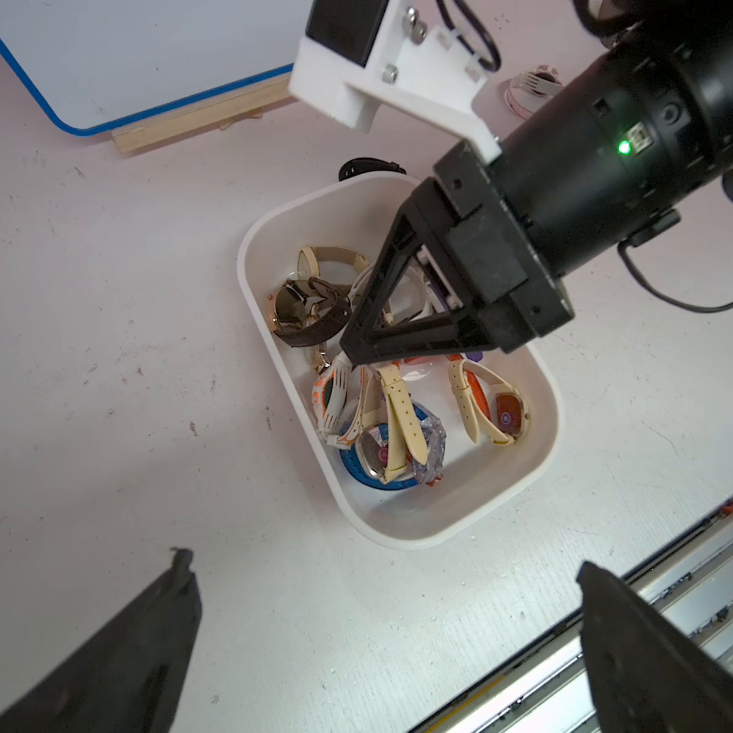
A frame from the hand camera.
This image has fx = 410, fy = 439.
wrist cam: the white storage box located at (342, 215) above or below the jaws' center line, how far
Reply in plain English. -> I'd say 0.036 m up.
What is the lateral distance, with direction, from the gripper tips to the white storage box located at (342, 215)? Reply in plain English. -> Something like 0.033 m left.
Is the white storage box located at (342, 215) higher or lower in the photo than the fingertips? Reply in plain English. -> In the photo, the white storage box located at (342, 215) appears higher than the fingertips.
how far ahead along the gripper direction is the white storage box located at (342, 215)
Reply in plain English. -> I'd say 0.287 m.
